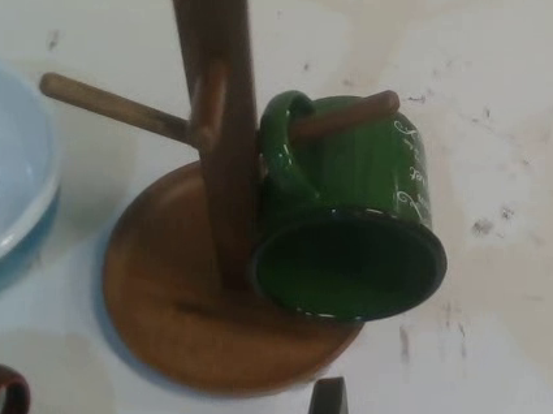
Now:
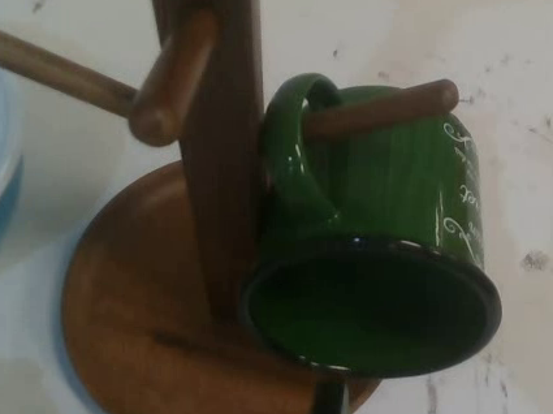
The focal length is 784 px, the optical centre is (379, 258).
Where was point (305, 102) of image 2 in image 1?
[288, 112]
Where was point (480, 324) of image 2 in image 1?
[432, 273]
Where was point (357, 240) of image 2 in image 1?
[334, 211]
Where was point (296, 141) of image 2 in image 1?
[284, 142]
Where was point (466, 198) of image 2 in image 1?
[414, 176]
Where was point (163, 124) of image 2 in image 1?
[209, 137]
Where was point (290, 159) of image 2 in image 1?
[281, 155]
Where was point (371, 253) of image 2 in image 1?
[345, 221]
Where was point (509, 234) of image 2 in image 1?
[460, 207]
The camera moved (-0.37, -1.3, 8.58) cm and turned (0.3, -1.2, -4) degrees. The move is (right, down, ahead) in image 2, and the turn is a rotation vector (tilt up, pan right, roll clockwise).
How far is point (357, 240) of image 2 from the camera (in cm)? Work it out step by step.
Match in image 1: (334, 211)
Lens distortion: small
Corrected for the turn = (334, 211) rotated by (-0.3, 1.2, 4) degrees = (354, 213)
Disparity in y = 213 - 240 = -27 px
Pixels from centre = 213 - 258 = -45 px
Depth = (focal length · move down - pixels from centre · move ahead) / disparity = (784 · (-1.3) - (-45) · 8.58) / (-27) = (-1019.2 - (-386.1)) / (-27) = -633.1 / (-27) = 23.4 cm
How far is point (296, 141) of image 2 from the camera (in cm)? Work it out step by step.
Match in image 1: (284, 142)
Lens distortion: small
Corrected for the turn = (284, 142) rotated by (-0.3, 1.2, 4) degrees = (309, 141)
Disparity in x = 309 - 296 = 13 px
Pixels from centre = 309 - 379 = -70 px
Depth = (focal length · move right - pixels from centre · move ahead) / disparity = (784 · (-0.37) - (-70) · 8.58) / 13 = (-290.08 - (-600.6)) / 13 = 310.52 / 13 = 23.9 cm
